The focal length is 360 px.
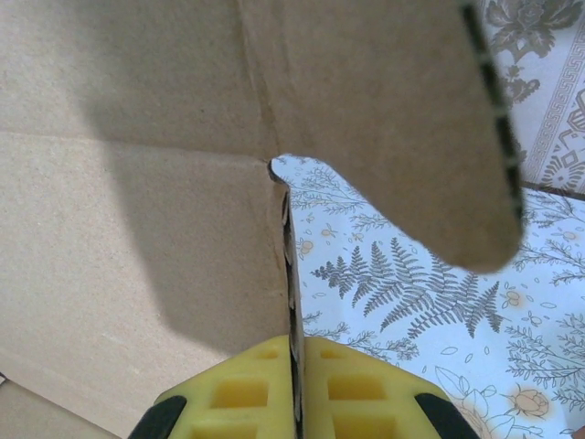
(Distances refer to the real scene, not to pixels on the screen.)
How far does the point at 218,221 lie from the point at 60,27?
0.162 feet

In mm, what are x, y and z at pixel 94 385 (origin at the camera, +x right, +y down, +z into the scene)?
(-94, 78, 166)

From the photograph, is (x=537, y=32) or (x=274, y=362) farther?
(x=537, y=32)

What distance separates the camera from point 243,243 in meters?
0.079

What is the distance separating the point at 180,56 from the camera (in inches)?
2.51

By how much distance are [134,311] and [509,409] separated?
24.5 cm

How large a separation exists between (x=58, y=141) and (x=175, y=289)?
0.152ft

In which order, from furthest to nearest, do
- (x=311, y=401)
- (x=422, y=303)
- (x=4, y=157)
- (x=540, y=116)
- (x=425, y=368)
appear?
(x=540, y=116), (x=422, y=303), (x=425, y=368), (x=4, y=157), (x=311, y=401)

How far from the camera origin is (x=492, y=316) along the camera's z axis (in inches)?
10.94

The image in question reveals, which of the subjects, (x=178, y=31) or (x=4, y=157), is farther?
(x=4, y=157)

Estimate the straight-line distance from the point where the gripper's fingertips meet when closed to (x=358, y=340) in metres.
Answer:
0.201

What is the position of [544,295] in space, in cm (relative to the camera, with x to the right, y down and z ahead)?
(20.1, 6.2, 28.5)

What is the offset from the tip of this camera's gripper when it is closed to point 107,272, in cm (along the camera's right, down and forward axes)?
(-5.7, -2.0, 1.1)

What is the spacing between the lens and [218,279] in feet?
0.288

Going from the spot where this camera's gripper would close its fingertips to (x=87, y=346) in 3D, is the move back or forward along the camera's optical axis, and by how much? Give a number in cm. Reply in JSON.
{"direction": "forward", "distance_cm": 4.9}

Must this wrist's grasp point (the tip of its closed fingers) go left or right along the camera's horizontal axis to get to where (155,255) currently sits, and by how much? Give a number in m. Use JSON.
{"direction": "left", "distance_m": 0.037}

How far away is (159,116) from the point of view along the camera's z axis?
72 mm

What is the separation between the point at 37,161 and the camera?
0.295 ft

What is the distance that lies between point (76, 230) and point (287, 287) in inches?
2.50

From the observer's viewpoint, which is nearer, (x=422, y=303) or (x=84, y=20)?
(x=84, y=20)

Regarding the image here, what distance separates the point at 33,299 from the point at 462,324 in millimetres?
276

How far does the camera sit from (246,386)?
7.2 centimetres

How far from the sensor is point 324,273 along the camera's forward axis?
330 mm

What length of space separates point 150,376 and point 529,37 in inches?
14.99

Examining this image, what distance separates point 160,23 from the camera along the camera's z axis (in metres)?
0.062

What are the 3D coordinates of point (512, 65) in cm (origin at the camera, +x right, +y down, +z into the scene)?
(20.2, -14.3, 32.7)

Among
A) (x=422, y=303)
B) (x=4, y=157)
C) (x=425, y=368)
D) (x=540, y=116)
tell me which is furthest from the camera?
(x=540, y=116)
